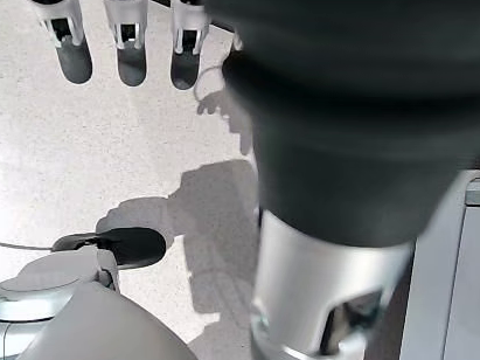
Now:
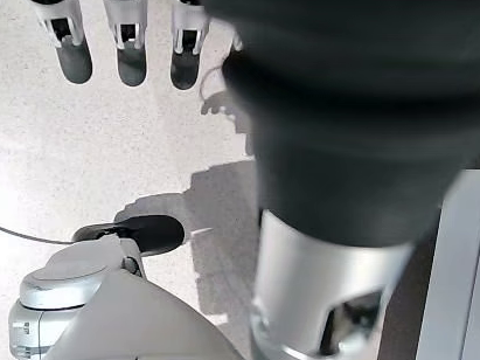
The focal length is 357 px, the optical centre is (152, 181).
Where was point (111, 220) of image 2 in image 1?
[92, 229]
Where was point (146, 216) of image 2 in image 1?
[129, 227]
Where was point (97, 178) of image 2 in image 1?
[76, 187]
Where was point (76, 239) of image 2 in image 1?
[56, 248]
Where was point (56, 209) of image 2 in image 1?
[35, 220]
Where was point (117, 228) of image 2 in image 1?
[98, 239]
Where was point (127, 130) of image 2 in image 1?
[107, 138]
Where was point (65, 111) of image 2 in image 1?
[43, 120]
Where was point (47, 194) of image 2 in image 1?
[25, 205]
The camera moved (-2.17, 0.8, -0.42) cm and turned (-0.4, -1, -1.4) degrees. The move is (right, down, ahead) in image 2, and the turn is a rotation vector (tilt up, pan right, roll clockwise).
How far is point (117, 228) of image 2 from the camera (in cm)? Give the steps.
Match in image 1: (98, 239)
Lens distortion: small
With the camera's turn undone = (98, 239) rotated by (0.4, 1, 1.4) degrees = (103, 235)
Parallax in x = 103 - 117 = -14 px
Pixels from centre = 103 - 152 = -49 px
Depth = (focal length * move right - pixels from centre * move ahead) / parallax = (357 * (-2.17) - (-49) * (-0.42)) / (-14) = (-774.69 - 20.58) / (-14) = -795.27 / (-14) = 56.8 cm
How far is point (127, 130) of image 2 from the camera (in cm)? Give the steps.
Match in image 1: (107, 138)
Lens distortion: small
With the camera's turn undone = (107, 138) rotated by (0.4, 1, 1.4) degrees = (114, 135)
Parallax in x = 114 - 127 = -13 px
Pixels from centre = 114 - 152 = -38 px
Depth = (focal length * move right - pixels from centre * move ahead) / parallax = (357 * (-2.17) - (-38) * (-0.42)) / (-13) = (-774.69 - 15.96) / (-13) = -790.65 / (-13) = 60.8 cm
